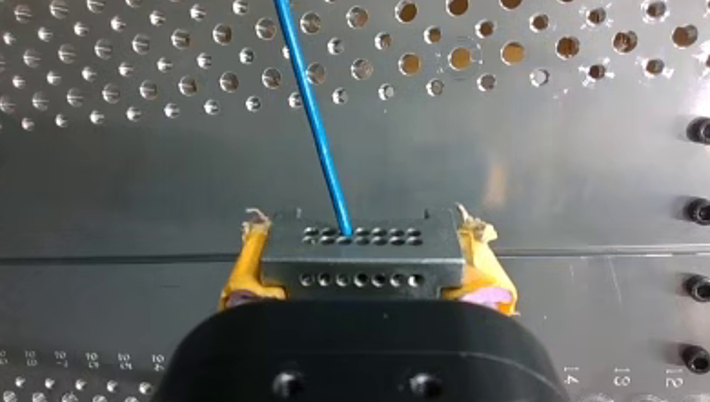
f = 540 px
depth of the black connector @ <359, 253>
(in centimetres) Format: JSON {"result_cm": 11.3}
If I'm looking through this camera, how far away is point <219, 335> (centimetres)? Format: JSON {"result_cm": 8.1}
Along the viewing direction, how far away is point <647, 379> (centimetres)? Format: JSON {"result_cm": 22.5}
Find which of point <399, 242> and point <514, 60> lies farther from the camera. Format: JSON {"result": "point <514, 60>"}
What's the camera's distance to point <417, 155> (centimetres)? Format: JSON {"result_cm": 23.0}
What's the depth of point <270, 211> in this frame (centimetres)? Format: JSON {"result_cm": 25.1}
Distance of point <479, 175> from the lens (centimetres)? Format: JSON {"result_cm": 22.5}
